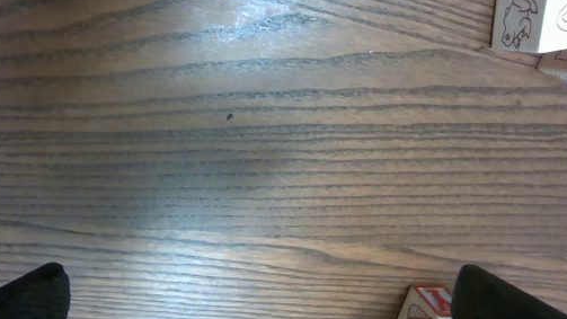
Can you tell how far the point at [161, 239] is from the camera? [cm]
Approx. 19.0 centimeters.

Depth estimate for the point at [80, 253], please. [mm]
Approx. 180 millimeters.

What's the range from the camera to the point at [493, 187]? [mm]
Approx. 242 millimeters.

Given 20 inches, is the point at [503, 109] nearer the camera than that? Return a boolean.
True

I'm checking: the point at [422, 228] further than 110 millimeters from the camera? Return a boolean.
True

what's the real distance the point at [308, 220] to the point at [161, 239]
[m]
Approx. 0.082 meters.

